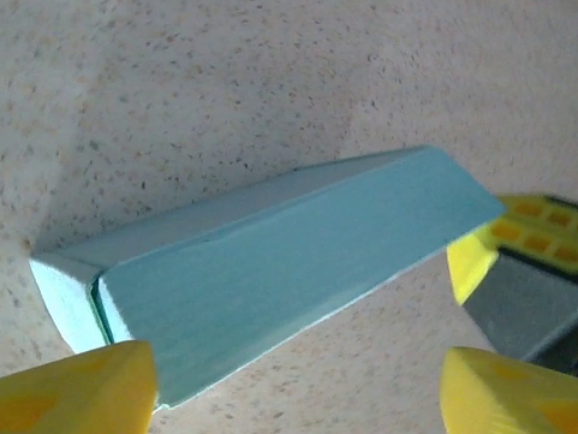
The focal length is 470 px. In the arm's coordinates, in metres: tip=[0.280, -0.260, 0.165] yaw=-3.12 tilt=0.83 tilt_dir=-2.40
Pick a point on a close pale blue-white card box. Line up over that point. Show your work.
Close pale blue-white card box: at (216, 279)
Going straight down, the gripper lands at: (206, 332)
Offset right in the picture ≈ 0.007 m
Offset up in the picture ≈ 0.013 m
Picture right, in the arm's axes = (cos(yaw), sin(yaw)) = (cos(-3.12), sin(-3.12)) = (-1.000, -0.022)
Picture up, in the arm's axes = (-sin(yaw), cos(yaw)) = (0.022, -1.000)
Move = offset right * picture right + offset up * picture up = 0.007 * (-1.000, -0.022) + 0.013 * (0.022, -1.000) = (-0.007, -0.013) m
New position = tip + move = (0.280, -0.260) + (-0.007, -0.013) = (0.273, -0.273) m
Length of the move = sqrt((-0.007)^2 + (-0.013)^2) = 0.015 m
Lined up before moving (within 0.02 m)? 0.015 < 0.02, so yes
